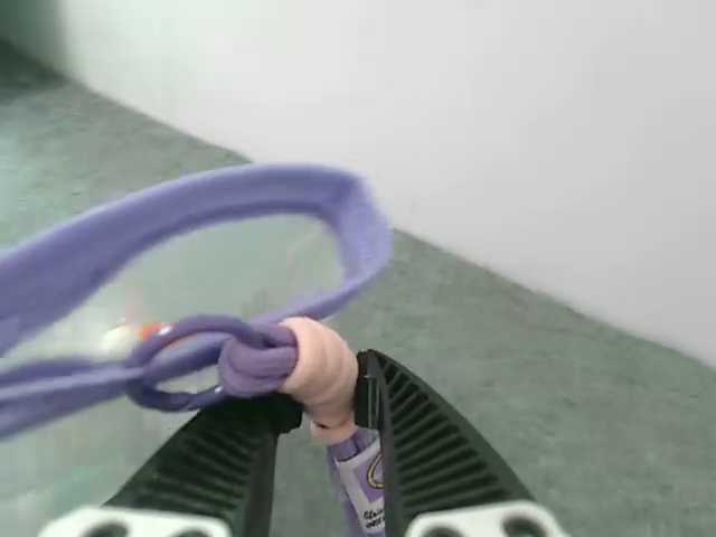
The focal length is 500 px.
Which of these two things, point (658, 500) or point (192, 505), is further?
point (658, 500)

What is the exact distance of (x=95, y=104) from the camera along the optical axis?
1.526 feet

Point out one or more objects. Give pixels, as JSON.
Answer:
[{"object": "purple cord", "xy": [191, 352]}]

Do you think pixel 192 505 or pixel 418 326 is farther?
pixel 418 326

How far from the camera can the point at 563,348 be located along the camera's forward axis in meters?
0.37

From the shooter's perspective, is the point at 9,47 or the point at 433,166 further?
the point at 9,47

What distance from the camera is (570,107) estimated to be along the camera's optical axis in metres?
0.32

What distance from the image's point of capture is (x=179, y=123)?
1.498ft

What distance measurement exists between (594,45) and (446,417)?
0.893 ft

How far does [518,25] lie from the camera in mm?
299

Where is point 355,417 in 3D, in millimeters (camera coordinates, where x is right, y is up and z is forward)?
(-3, -34, 117)

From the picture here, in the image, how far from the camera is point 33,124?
43.0cm

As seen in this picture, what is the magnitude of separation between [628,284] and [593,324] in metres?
0.04

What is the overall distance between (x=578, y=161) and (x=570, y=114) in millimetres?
33

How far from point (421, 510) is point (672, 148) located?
0.31 meters

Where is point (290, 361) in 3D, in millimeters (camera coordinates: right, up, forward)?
(-15, -18, 98)

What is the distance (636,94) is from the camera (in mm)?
298

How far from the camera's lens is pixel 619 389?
351 millimetres
